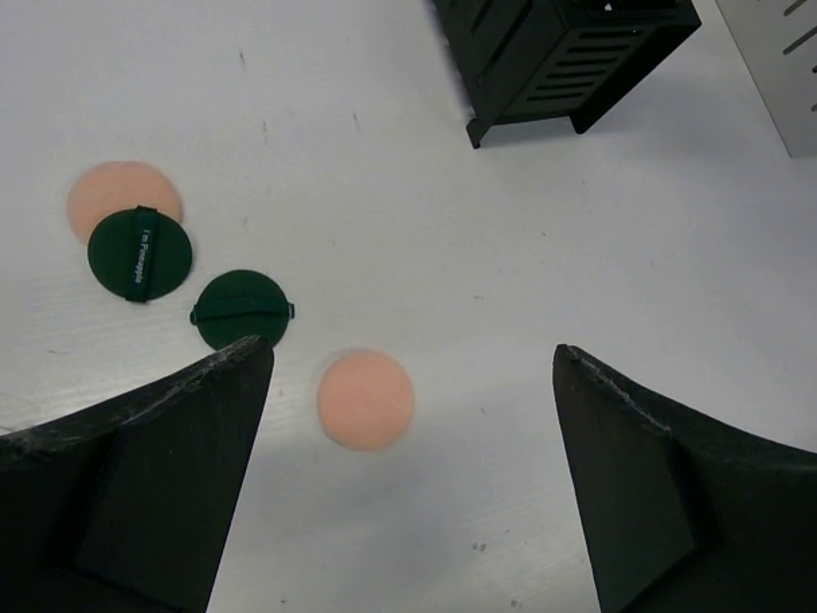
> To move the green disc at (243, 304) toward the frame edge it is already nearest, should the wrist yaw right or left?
right
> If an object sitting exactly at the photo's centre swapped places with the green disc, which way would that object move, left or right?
left
